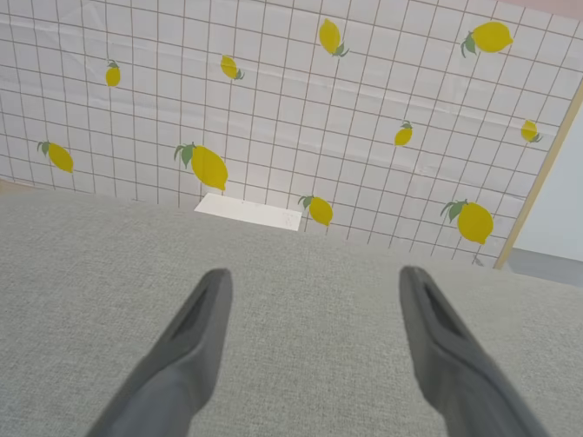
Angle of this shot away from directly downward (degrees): 63
